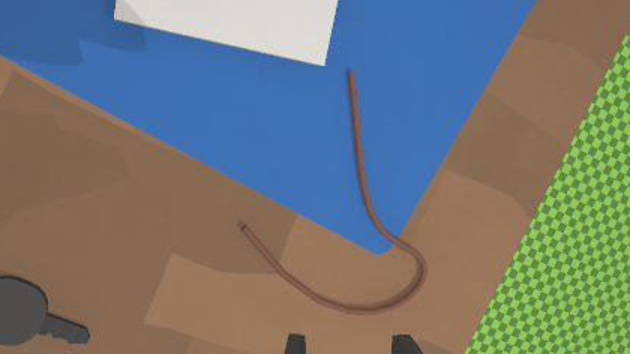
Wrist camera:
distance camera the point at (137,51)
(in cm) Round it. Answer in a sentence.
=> The depth of the point at (137,51) is 21 cm.
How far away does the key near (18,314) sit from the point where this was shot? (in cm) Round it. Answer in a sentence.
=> The distance between the lens and the key near (18,314) is 21 cm.
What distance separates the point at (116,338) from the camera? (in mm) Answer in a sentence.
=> In this image, the depth of the point at (116,338) is roughly 231 mm.
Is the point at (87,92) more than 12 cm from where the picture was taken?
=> Yes
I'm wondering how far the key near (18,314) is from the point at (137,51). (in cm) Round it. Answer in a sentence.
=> The segment joining the point at (137,51) and the key near (18,314) has a length of 12 cm.
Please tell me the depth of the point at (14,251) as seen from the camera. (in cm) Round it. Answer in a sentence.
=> The point at (14,251) is at a depth of 21 cm.
